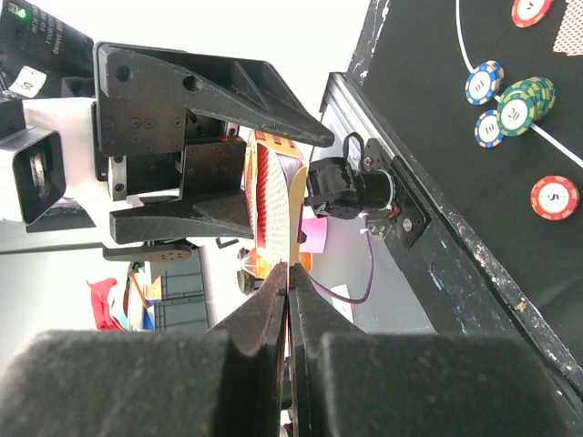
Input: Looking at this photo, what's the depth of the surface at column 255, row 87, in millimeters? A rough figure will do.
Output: about 206 mm
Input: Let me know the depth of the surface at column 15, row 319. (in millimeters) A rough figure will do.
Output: about 2472 mm
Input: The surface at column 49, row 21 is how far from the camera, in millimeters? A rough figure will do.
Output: about 221 mm
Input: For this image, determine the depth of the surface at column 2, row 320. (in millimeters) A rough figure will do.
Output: about 2457 mm
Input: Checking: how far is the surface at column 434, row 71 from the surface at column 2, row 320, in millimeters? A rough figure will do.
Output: about 3101 mm
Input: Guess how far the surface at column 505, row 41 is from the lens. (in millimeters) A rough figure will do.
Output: about 365 mm
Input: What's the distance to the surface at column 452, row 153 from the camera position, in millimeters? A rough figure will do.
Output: about 448 mm
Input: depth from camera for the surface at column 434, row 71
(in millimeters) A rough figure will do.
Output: about 464 mm
